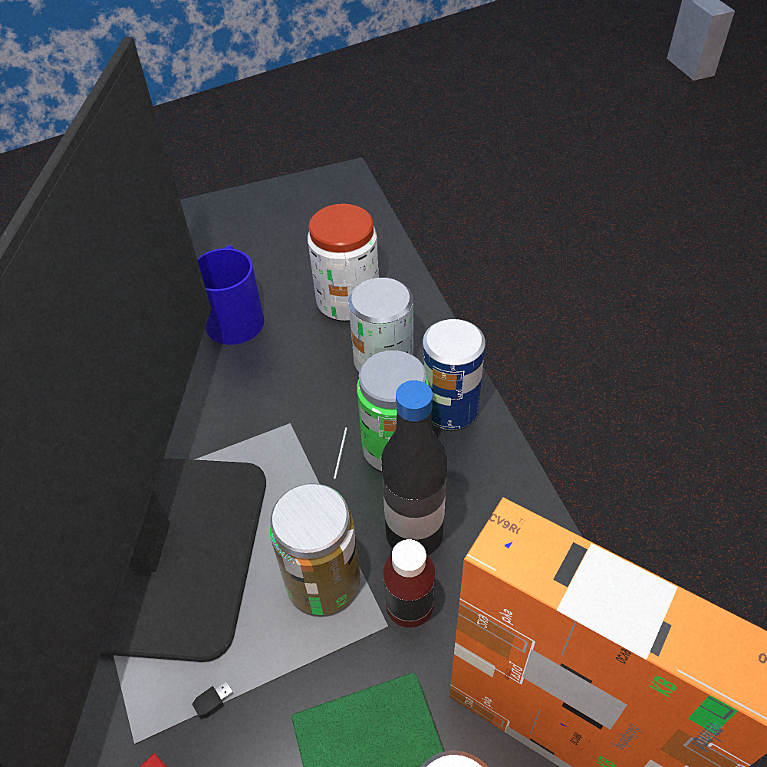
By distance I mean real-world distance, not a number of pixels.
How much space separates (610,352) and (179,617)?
1.721 metres

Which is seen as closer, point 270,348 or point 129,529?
point 129,529

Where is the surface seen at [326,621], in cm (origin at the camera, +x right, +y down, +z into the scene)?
(-5.5, 23.1, 74.5)

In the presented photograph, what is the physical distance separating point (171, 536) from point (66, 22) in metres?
2.606

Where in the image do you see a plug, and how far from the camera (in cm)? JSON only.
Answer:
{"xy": [212, 699], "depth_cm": 69.3}

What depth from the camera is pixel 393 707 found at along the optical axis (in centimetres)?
66.4

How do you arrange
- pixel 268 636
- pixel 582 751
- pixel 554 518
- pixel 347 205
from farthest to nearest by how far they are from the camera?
1. pixel 347 205
2. pixel 554 518
3. pixel 268 636
4. pixel 582 751

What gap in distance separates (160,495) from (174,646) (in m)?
0.171

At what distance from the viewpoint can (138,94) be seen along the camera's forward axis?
65.3cm

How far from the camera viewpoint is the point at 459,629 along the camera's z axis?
0.573m

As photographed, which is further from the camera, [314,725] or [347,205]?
[347,205]

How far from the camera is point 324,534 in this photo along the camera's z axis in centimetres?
65.8

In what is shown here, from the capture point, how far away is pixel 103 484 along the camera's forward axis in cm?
61.9

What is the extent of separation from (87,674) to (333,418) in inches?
15.47

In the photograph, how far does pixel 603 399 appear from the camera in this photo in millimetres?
2097

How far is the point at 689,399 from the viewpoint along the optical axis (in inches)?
82.18

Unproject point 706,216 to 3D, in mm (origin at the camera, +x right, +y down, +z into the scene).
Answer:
(1082, -558, 2574)

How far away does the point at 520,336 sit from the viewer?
2257 millimetres
